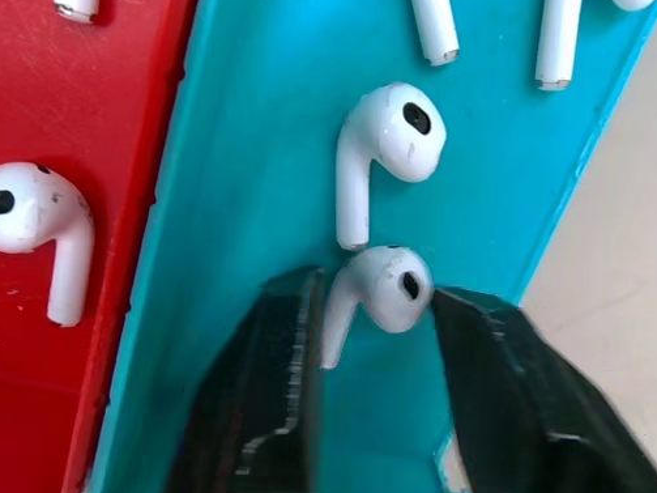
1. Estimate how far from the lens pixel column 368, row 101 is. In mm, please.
90 millimetres
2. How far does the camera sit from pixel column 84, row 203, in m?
0.096 metres
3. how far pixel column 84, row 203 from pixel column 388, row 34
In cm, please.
6.3 centimetres
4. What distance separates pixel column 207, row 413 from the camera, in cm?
6.2 centimetres
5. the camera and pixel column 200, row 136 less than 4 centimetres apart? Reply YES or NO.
NO
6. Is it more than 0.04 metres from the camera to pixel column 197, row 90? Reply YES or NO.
YES
